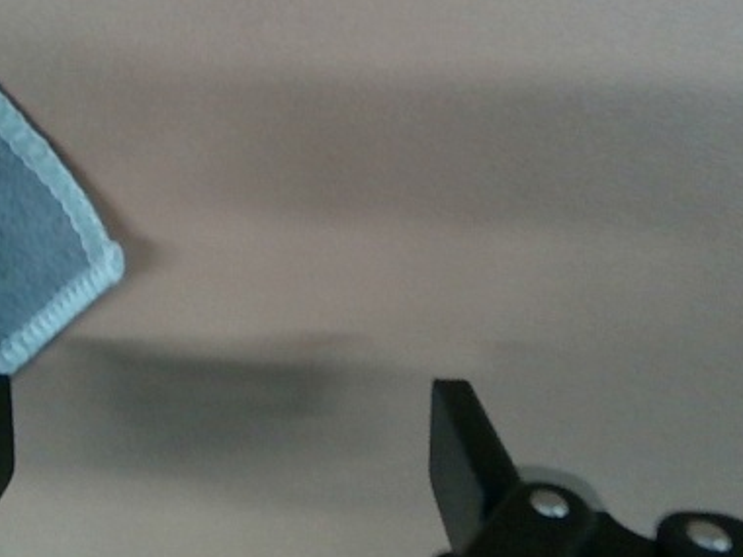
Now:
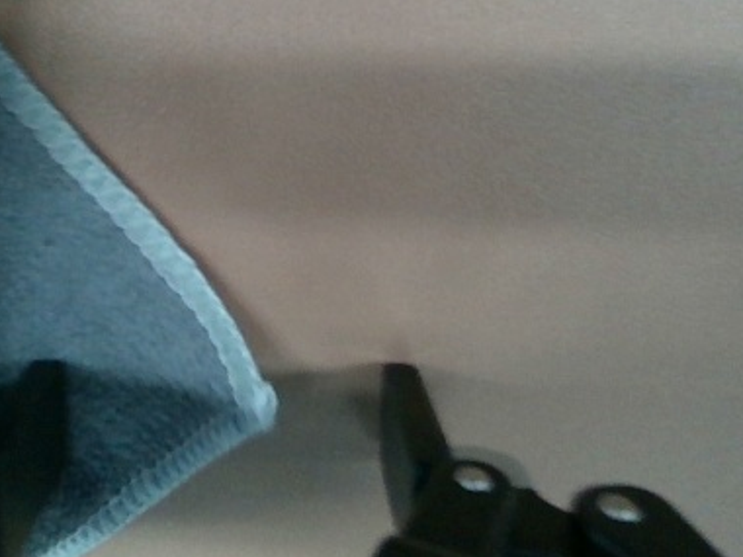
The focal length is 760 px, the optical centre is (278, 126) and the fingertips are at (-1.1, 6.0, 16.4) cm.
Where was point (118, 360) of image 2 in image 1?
out of view
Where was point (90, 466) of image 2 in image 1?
out of view
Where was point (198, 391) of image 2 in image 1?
[56, 260]
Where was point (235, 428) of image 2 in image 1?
[89, 284]
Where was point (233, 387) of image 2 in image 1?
[85, 251]
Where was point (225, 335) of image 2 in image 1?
[77, 205]
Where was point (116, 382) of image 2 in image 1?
out of view
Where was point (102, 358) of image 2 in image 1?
out of view
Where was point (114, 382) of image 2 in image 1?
out of view
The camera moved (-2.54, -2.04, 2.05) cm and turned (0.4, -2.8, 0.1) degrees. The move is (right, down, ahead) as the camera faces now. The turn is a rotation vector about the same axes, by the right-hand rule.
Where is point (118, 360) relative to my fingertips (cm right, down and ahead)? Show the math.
In image 1: out of view, so can't triangulate
Depth by eye ≈ 14.7 cm
Right of the camera = (x − centre x) × depth ÷ focal length = (118 − 278) × 14.7 ÷ 760 = -3.1 cm
Down from the camera = (y − centre y) × depth ÷ focal length = (360 − 126) × 14.7 ÷ 760 = 4.5 cm
From the fingertips = (right, down, depth) − fingertips = (-3.1, 4.5, 14.7) − (-1.1, 6.0, 16.4) = (-2.0, -1.5, -1.7) cm
Between the fingers? maybe
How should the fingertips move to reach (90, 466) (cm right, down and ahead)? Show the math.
In image 1: out of view, so can't triangulate
Depth by eye ≈ 15.1 cm
Right of the camera = (x − centre x) × depth ÷ focal length = (90 − 278) × 15.1 ÷ 760 = -3.7 cm
Down from the camera = (y − centre y) × depth ÷ focal length = (466 − 126) × 15.1 ÷ 760 = 6.8 cm
From the fingertips = (right, down, depth) − fingertips = (-3.7, 6.8, 15.1) − (-1.1, 6.0, 16.4) = (-2.6, 0.8, -1.3) cm
Between the fingers? maybe
